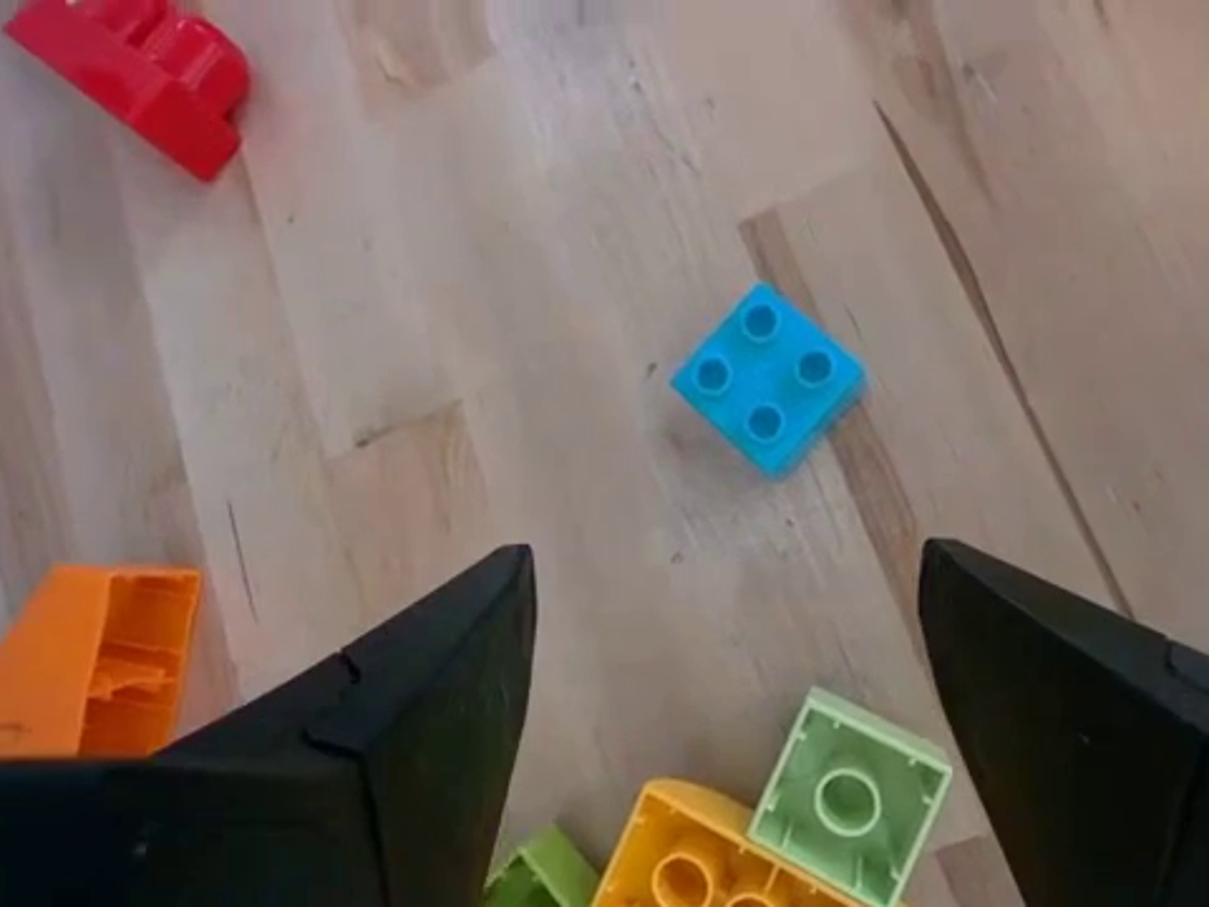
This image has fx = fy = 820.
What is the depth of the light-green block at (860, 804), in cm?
16.0
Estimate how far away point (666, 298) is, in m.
0.215
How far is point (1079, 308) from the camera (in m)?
0.189
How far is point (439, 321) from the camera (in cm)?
23.1
